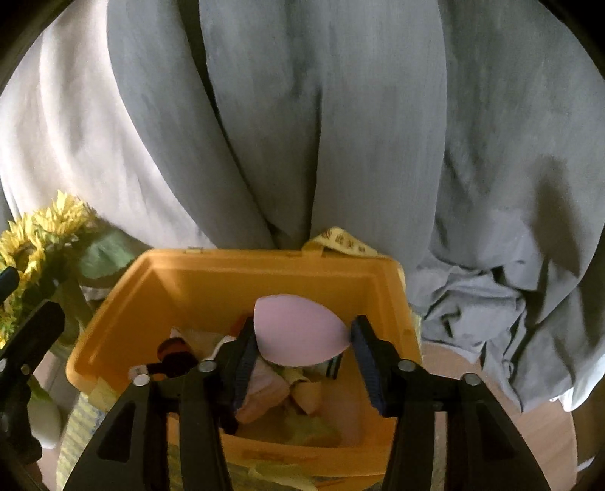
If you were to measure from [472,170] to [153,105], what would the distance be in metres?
0.304

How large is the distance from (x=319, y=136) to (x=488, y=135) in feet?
0.523

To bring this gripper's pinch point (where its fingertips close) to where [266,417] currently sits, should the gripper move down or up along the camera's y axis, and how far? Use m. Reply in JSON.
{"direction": "down", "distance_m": 0.134}

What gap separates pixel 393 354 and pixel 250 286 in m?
0.187

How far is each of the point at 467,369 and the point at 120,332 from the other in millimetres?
437

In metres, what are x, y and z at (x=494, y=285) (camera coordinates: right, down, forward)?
(0.262, 0.037, 0.245)

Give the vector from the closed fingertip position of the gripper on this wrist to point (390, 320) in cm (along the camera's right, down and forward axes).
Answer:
(6.5, 1.2, 4.1)

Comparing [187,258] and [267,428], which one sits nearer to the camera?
[267,428]

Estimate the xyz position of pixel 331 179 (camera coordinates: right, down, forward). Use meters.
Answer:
(0.020, -0.064, 0.182)

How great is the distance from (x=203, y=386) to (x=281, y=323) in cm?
4.8

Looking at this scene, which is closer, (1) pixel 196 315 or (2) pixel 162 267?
(2) pixel 162 267

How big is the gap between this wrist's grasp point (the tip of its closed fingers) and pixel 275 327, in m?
0.030

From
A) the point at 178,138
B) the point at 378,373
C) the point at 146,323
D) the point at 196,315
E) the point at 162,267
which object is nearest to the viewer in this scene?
the point at 378,373

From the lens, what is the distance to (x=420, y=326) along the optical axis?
30.6 cm

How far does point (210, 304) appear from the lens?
0.266 metres

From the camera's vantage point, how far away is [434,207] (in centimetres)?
19.5

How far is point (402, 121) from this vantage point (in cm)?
13.3

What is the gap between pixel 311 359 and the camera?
0.104 meters

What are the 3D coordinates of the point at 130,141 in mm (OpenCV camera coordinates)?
(-241, -161, 221)

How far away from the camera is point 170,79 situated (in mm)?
117

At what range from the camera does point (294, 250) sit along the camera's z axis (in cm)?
23.3

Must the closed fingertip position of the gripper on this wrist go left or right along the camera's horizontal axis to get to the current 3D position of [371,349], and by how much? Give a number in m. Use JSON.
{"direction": "right", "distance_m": 0.024}

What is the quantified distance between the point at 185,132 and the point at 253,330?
0.530ft

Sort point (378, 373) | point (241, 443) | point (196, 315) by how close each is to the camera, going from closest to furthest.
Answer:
point (378, 373), point (241, 443), point (196, 315)

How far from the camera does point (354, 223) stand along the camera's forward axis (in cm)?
20.3

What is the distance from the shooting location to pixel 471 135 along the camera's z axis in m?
0.162

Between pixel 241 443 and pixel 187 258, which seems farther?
pixel 187 258
